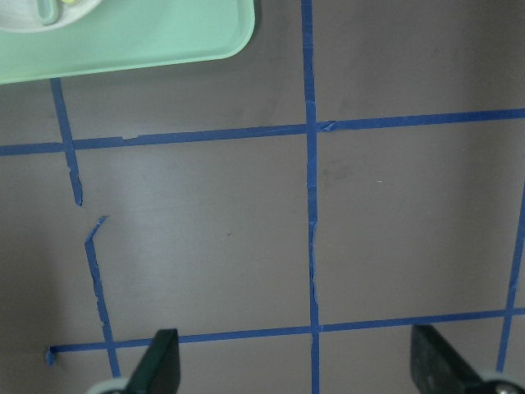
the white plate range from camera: 13.5 inches.
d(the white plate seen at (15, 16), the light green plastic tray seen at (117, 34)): 3.6 inches.
